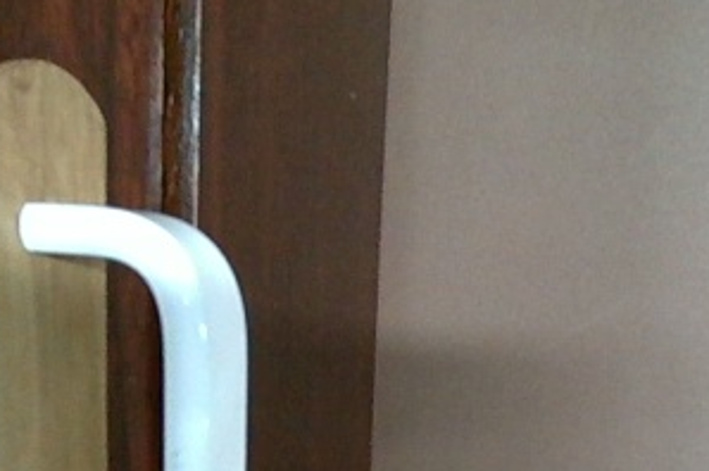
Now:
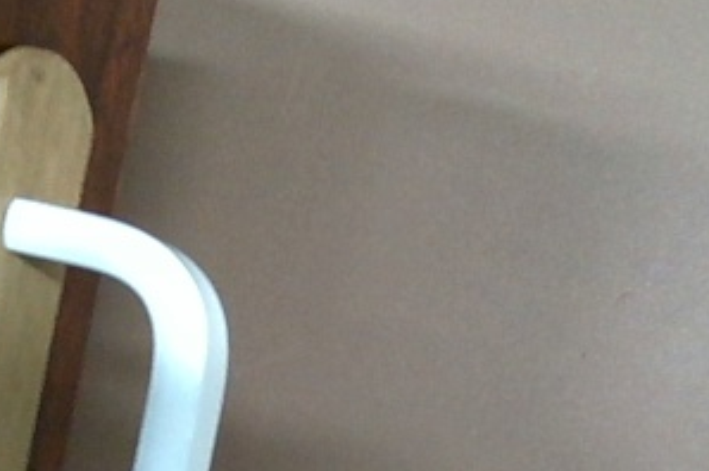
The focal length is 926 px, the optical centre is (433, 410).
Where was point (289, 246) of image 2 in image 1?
[605, 193]
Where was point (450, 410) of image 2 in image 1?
out of view
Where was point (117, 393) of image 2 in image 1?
[447, 368]
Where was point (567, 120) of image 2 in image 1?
out of view
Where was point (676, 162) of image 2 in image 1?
out of view
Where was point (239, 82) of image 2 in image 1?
[530, 27]
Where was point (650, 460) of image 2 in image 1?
out of view
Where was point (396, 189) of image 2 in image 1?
out of view
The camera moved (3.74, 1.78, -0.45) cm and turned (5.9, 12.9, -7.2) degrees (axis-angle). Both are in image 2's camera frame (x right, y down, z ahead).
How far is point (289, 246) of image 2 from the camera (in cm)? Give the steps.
Same point in image 1: (605, 193)
Lens distortion: small
Corrected for the turn = (605, 193) rotated by (-5.9, -12.9, 7.2) degrees = (413, 304)
Disparity in x = 413 - 289 = 124 px
Pixels from centre = 413 - 433 = -20 px
Depth = (focal length * move right - pixels from centre * move ahead) / disparity = (926 * 3.74 - (-20) * (-0.45)) / 124 = (3463.24 - 9) / 124 = 3454.24 / 124 = 27.9 cm
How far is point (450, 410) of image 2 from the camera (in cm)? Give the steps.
Same point in image 1: out of view, so can't triangulate
Estimated depth ~ 27.2 cm
